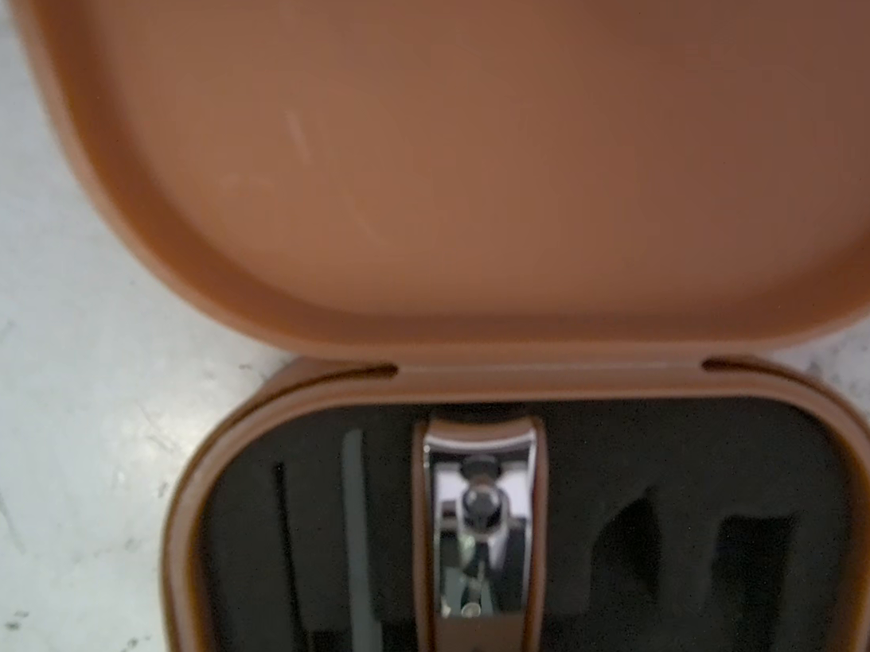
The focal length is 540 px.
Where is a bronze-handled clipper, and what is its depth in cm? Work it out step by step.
Position in the image: (482, 636)
Endpoints: (418, 630), (538, 630)
Apparent size = 538 - 418 = 120 px
Physical size ≈ 1.7 cm
Depth = focal length × physical size / apparent size = 540 × 1.7 / 120 = 7.7 cm
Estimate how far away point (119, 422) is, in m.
0.080
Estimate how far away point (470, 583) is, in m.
0.074
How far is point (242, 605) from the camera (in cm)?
7.7
